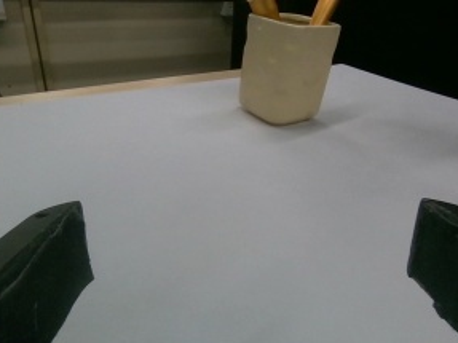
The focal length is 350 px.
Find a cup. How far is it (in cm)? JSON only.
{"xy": [289, 47], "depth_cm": 35.0}
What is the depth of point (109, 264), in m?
0.206
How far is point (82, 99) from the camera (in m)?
0.420
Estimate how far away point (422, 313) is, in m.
0.196
